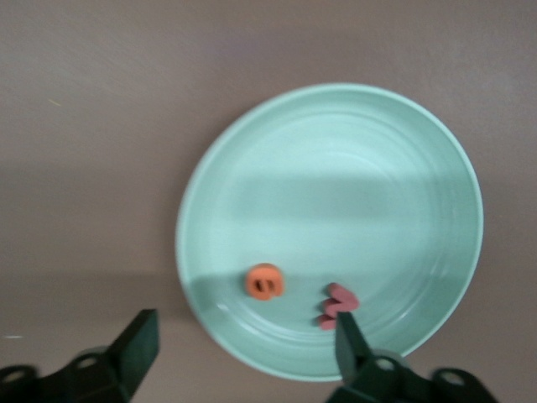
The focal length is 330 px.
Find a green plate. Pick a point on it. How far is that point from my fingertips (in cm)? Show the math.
Where the fingertips would meet: pixel (249, 321), depth ≈ 16.4 cm
Green plate: pixel (340, 184), depth ≈ 21.7 cm
Forward = object depth − fingertip depth = 21.7 − 16.4 = 5.3 cm
Right of the fingertips ≈ 5.7 cm
Down from the fingertips ≈ -7.2 cm
Distance = √(forward² + right² + down²) = √(5.3² + 5.7² + (-7.2)²) = 10.6 cm
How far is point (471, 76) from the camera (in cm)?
21.8
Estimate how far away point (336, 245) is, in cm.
22.6
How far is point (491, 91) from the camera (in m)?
0.221
